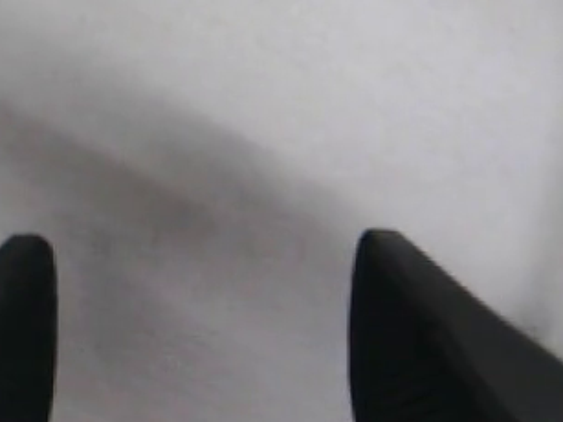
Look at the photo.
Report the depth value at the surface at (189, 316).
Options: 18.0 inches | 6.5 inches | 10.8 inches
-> 6.5 inches
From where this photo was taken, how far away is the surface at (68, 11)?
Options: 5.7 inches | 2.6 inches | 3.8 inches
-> 5.7 inches
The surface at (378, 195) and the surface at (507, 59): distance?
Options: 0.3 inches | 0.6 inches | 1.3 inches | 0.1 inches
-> 1.3 inches
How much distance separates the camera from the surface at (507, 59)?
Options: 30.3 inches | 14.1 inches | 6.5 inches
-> 6.5 inches
